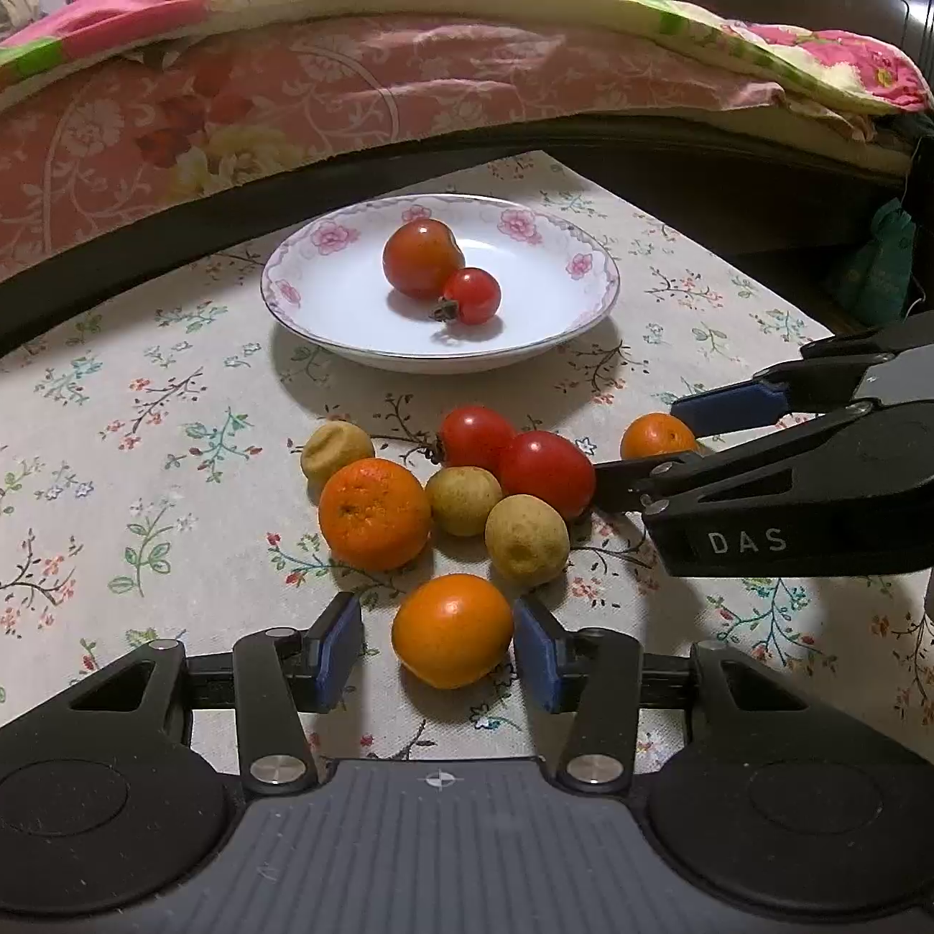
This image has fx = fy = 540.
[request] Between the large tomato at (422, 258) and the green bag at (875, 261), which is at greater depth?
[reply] The green bag
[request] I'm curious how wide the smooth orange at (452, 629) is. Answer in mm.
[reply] 33 millimetres
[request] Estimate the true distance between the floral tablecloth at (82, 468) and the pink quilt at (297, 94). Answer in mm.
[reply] 271 millimetres
